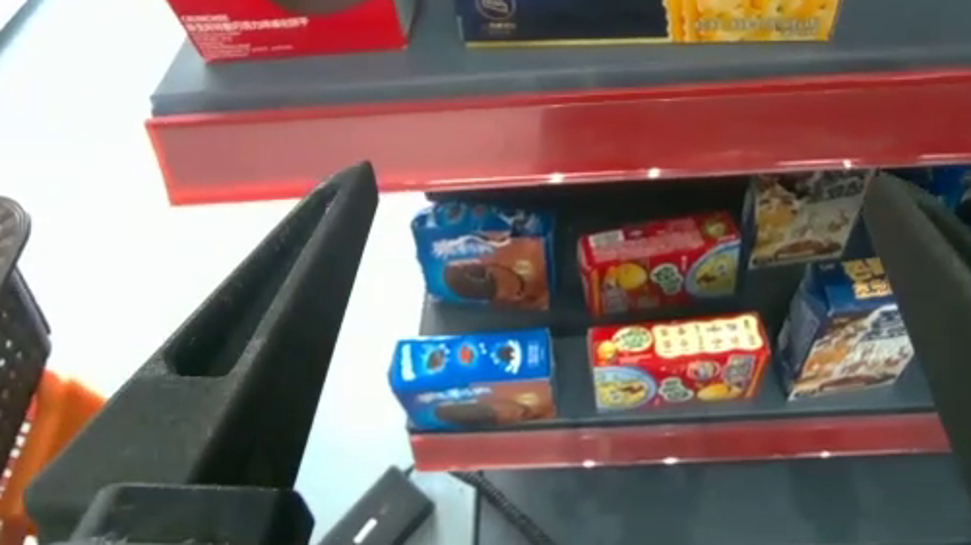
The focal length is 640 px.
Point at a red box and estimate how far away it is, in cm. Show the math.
Pixel: (657, 264)
Endpoints: (582, 276), (739, 250)
Span in pixels = √((739 - 582)² + (276 - 250)²) = 159 px
True span ≈ 15.1 cm
Distance = focal length · true span / span in pixels = 640 · 15.1 / 159 = 60.8 cm
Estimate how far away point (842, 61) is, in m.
0.264
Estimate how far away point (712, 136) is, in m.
0.269
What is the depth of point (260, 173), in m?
0.282
